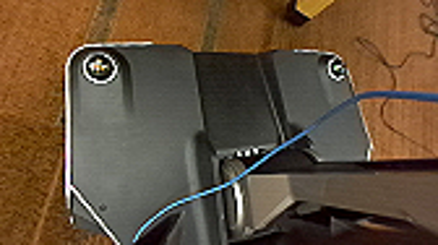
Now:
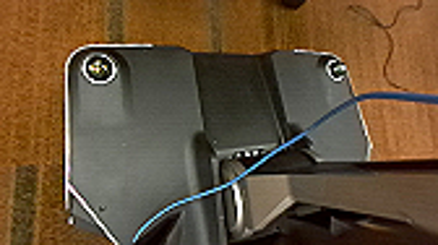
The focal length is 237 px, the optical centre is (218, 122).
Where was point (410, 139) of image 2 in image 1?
hidden
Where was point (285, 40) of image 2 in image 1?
hidden
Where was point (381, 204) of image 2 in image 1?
on the gripper
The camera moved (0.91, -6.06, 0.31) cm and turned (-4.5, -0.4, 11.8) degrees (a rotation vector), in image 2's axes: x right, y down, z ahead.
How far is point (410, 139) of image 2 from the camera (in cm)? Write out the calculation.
In image 1: hidden, so can't triangulate
Depth ≈ 106.2 cm
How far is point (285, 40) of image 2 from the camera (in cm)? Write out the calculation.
In image 1: hidden, so can't triangulate
Depth ≈ 91.5 cm
